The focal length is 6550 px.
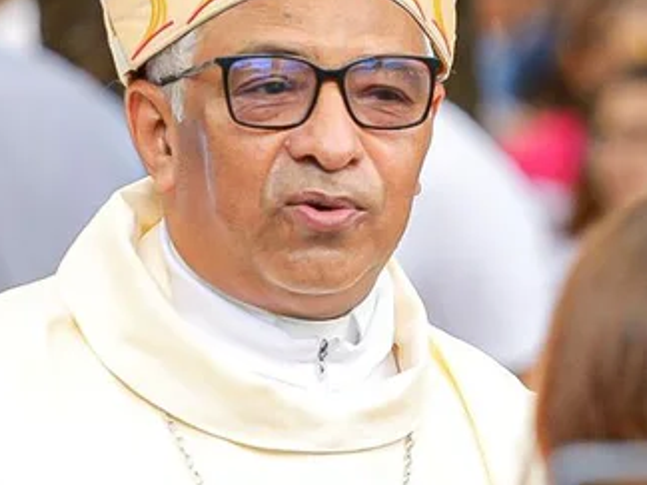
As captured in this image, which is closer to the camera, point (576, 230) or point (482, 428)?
point (482, 428)

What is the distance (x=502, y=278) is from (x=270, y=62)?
498 centimetres

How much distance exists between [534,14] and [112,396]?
28.0 meters

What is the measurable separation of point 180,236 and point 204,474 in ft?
1.28

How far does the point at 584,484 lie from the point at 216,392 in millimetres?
2883

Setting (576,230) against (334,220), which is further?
(576,230)

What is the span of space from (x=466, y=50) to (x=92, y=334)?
6940 millimetres

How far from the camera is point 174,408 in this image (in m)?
6.78

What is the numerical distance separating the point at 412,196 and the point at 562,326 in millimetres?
2761

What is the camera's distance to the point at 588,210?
16.2 meters

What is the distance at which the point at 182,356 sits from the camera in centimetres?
679

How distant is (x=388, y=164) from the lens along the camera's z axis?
703 centimetres

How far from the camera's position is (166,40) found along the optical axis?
7.15 metres

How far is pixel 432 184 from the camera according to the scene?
1180 centimetres

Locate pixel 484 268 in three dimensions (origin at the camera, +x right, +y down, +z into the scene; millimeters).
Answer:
(293, 47, 11954)

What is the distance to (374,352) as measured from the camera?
23.3ft

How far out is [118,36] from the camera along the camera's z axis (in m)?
7.36

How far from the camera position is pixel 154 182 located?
720 centimetres

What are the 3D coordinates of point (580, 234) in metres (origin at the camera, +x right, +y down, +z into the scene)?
(0.63, -0.02, 16.19)

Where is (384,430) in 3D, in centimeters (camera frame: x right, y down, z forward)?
(6, 20, 692)
